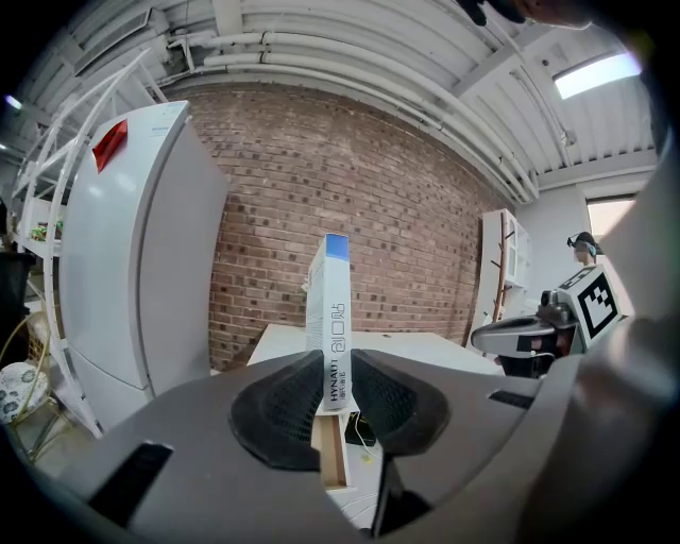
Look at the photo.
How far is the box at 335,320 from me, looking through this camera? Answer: roughly 0.115 m
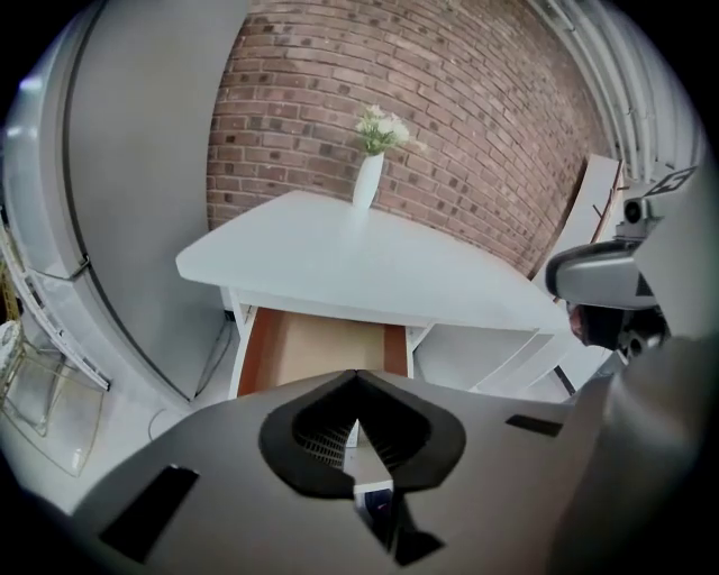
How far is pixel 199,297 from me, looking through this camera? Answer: roughly 0.556 m
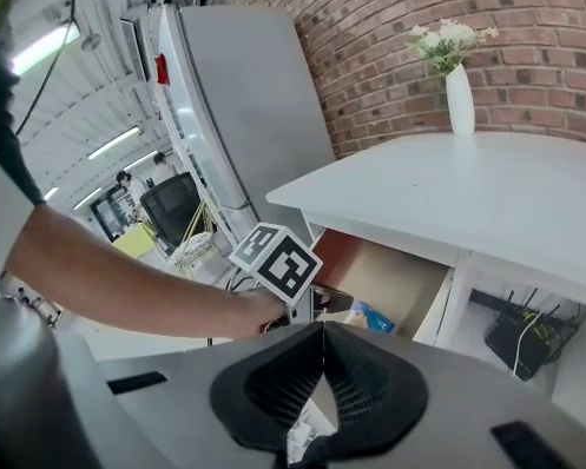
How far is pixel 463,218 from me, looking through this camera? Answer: roughly 0.093 m
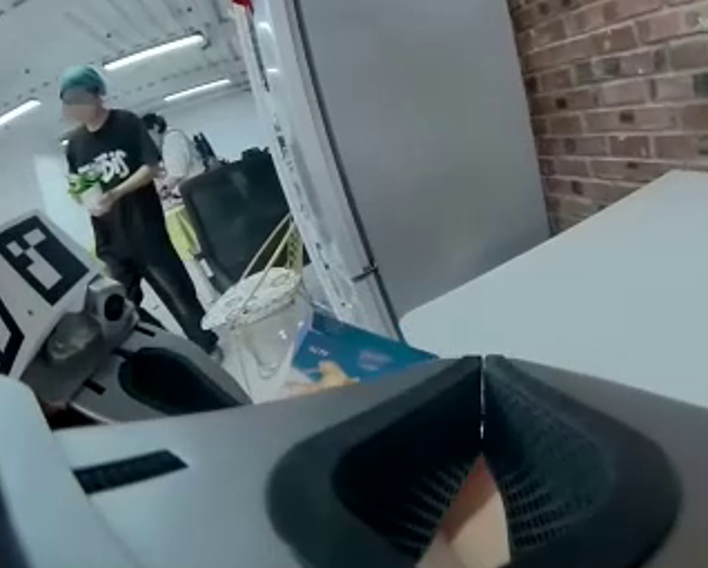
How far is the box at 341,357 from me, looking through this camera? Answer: roughly 0.195 m
